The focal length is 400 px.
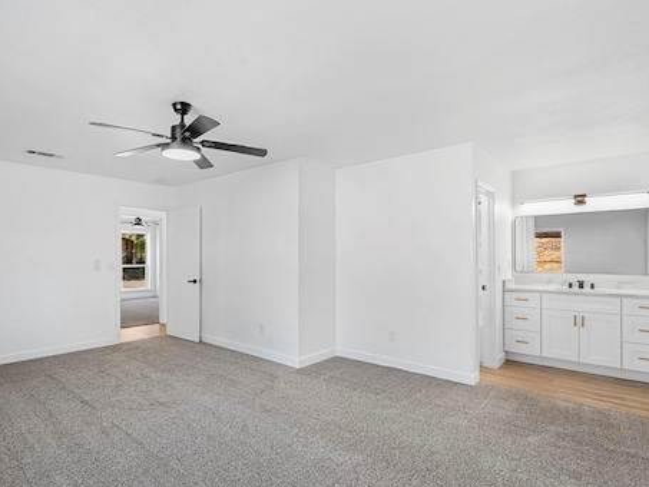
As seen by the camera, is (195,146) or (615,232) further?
(615,232)

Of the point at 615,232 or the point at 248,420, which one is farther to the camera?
the point at 615,232

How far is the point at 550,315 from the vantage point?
494cm

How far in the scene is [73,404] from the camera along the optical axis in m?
3.14

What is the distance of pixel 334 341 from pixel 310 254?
1.21 metres

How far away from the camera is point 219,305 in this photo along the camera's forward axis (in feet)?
18.0

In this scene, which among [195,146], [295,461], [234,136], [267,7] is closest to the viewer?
[267,7]

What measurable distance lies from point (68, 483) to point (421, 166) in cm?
412

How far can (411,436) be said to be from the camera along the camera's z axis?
290cm

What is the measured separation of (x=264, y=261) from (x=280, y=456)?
2.73 metres

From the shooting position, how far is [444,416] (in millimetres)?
3309

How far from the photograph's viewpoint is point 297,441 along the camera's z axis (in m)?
2.72

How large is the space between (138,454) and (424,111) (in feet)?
10.6

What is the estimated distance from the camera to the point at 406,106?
3.22 m

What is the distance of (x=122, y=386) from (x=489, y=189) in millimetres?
4418

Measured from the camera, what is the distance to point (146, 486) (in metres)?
2.08

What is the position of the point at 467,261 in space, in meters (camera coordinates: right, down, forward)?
(1.39, 0.19, 4.22)

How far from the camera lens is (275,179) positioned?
4832 mm

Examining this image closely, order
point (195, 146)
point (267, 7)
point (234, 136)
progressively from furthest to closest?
point (234, 136), point (195, 146), point (267, 7)

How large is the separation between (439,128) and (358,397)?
251 cm

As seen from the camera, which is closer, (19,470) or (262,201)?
(19,470)

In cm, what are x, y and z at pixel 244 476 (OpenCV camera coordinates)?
(-47, 136, 225)

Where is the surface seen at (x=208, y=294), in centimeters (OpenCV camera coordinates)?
(-171, 74, 567)
